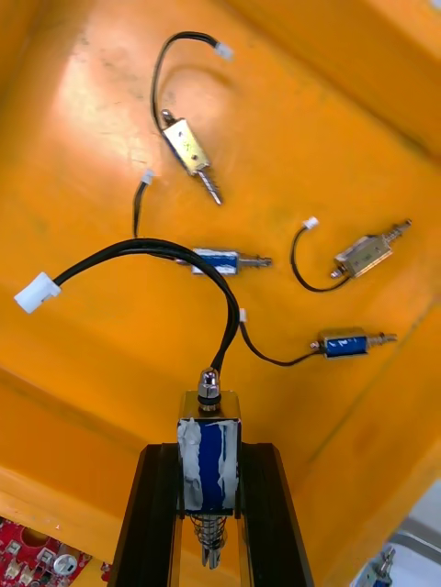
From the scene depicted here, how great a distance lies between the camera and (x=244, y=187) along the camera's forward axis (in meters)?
0.224

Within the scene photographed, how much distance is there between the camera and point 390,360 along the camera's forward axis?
0.253 meters

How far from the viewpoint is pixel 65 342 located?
24.2 cm

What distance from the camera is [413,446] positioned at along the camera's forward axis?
20.6 centimetres

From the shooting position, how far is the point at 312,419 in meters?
0.262

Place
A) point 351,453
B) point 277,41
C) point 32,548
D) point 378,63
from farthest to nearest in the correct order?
point 32,548
point 351,453
point 277,41
point 378,63

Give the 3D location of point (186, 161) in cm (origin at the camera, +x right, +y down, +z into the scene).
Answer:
(-1.5, -7.0, 20.6)

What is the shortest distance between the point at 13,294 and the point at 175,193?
12.4 centimetres

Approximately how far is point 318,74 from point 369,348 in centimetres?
17.9

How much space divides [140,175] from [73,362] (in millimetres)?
133

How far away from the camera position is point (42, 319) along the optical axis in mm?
238

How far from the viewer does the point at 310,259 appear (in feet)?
0.773

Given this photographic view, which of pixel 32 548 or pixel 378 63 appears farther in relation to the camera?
pixel 32 548

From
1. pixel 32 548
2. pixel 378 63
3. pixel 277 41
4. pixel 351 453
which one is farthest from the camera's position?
pixel 32 548

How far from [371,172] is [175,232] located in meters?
0.129

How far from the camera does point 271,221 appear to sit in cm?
22.9

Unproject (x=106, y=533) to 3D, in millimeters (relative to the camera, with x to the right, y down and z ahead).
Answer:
(-59, 140, 201)

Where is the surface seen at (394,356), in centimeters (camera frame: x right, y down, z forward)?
(12.9, 5.1, 25.2)

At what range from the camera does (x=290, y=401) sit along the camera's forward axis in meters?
0.258

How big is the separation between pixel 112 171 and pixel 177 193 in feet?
0.136

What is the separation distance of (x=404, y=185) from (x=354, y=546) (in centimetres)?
22.0

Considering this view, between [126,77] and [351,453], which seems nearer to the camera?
[126,77]
